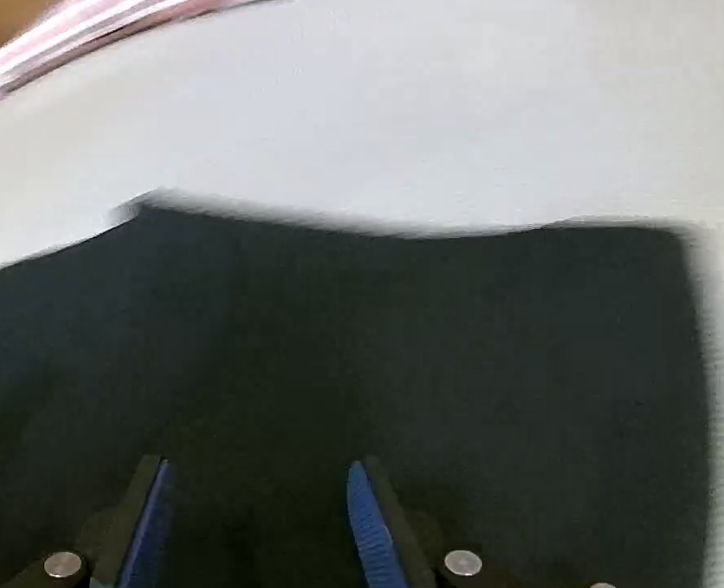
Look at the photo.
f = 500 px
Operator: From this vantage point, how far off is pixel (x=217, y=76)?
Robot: The depth is 33.5 cm.
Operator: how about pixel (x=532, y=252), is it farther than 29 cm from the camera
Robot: Nope.
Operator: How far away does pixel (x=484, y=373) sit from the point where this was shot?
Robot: About 17.7 cm from the camera.
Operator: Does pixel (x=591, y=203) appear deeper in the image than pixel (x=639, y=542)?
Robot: Yep.
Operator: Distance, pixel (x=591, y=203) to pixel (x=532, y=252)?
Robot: About 4.3 cm, straight-line.
